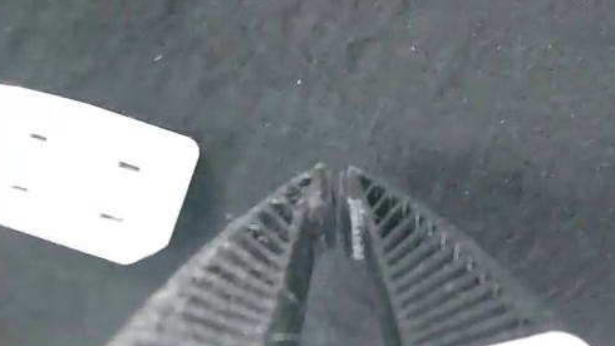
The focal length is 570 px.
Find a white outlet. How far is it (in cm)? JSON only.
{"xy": [75, 186], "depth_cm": 13.1}
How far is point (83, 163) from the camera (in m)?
0.13
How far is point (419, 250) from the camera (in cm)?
10.2
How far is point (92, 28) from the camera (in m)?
0.15
